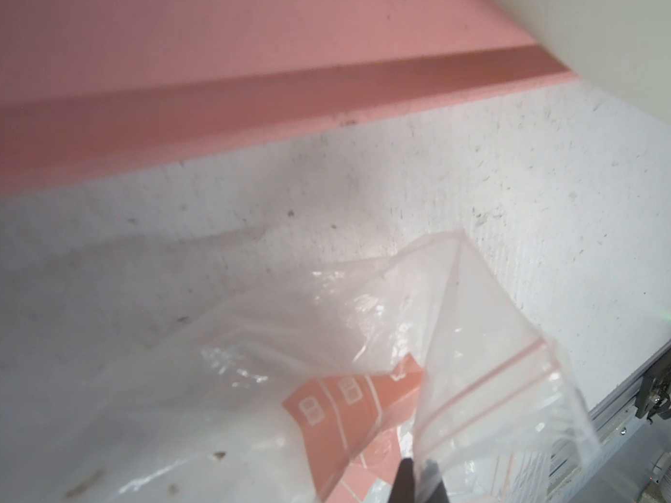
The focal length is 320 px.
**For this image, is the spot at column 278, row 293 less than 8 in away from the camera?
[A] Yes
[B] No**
[A]

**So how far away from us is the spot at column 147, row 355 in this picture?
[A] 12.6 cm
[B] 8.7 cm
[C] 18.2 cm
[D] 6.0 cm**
[B]

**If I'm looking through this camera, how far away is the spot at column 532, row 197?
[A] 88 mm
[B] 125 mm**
[B]

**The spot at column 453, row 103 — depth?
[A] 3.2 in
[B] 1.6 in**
[A]

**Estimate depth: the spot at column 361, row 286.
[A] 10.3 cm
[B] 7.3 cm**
[A]

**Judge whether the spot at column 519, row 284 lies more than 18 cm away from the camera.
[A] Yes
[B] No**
[B]

